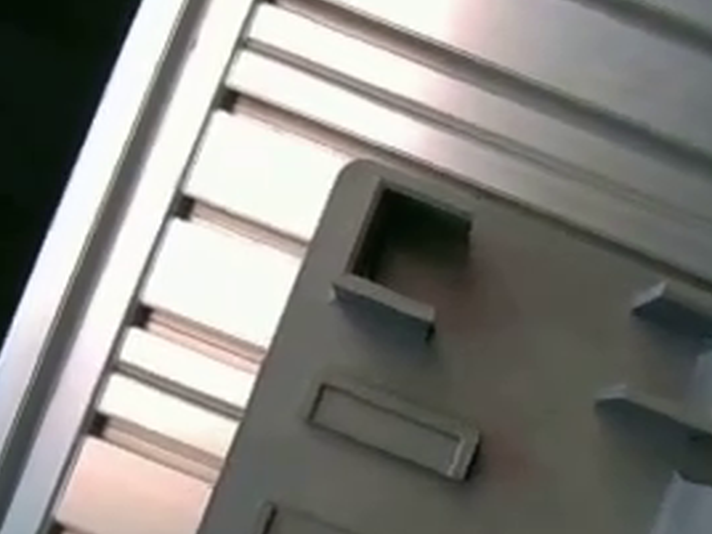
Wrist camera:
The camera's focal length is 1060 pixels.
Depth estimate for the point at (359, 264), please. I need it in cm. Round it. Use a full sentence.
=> The estimated depth of the point at (359, 264) from the camera is 33 cm.
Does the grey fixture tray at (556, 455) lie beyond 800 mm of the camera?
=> no
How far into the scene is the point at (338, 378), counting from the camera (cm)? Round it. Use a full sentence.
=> The point at (338, 378) lies at roughly 34 cm from the camera.
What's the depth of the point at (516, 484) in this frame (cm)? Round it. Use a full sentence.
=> The point at (516, 484) lies at roughly 34 cm from the camera.
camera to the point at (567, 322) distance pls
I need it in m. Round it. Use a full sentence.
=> In this image, the depth of the point at (567, 322) is roughly 0.35 m.
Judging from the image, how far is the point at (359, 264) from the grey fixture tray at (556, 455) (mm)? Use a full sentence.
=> The distance of the point at (359, 264) from the grey fixture tray at (556, 455) is about 91 mm.
